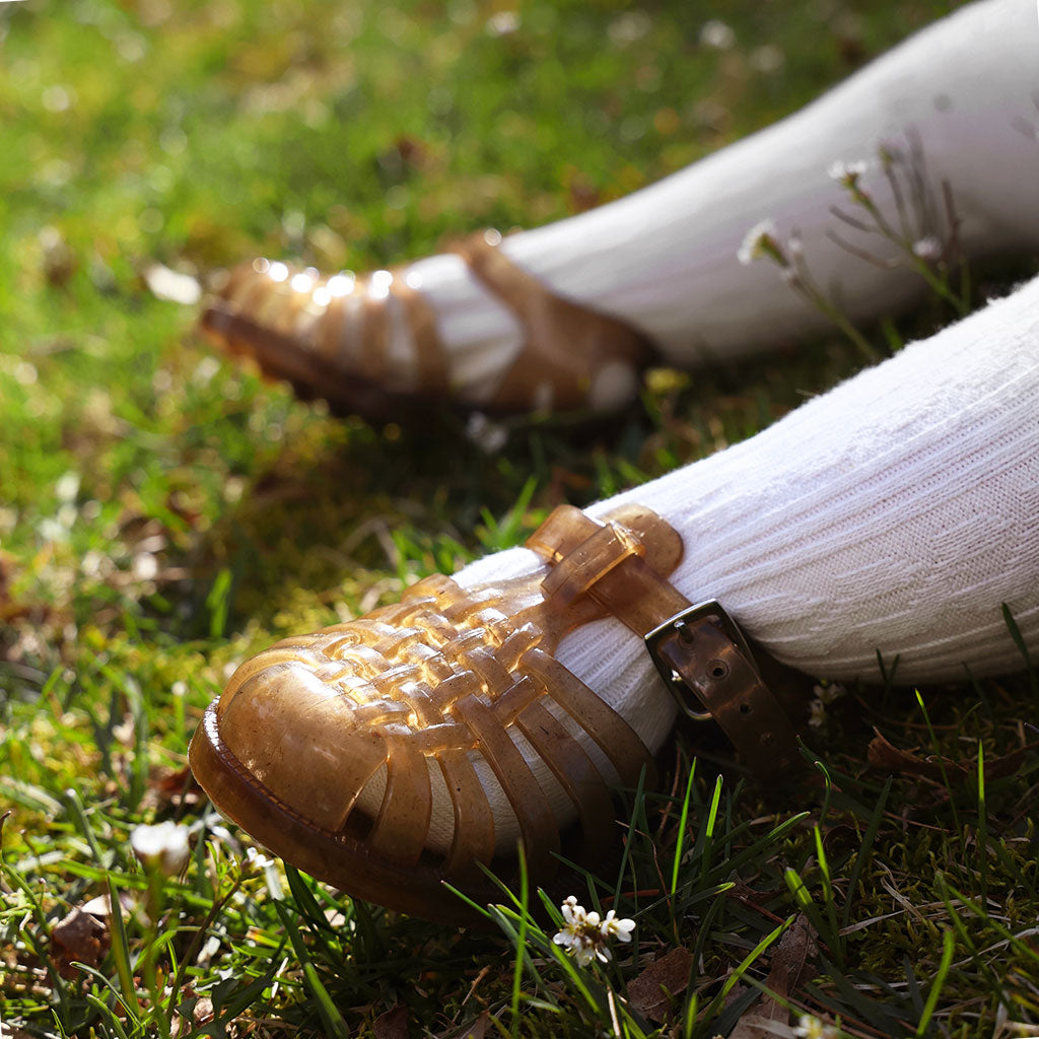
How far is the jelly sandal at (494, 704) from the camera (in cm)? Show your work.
Edge pixels: (261, 845), (734, 620)
Real span ≈ 11.5 cm
Span in pixels = √((734 - 261)² + (845 - 620)²) = 524 px
Focal length ≈ 2630 px
Distance from the camera = focal length × real span / span in pixels = 2630 × 11.5 / 524 = 57.7 cm
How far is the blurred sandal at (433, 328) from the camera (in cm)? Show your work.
Edge pixels: (202, 325), (633, 325)
Real span ≈ 12.1 cm
Span in pixels = 633 - 202 = 431 px
Distance from the camera = focal length × real span / span in pixels = 2630 × 12.1 / 431 = 73.8 cm
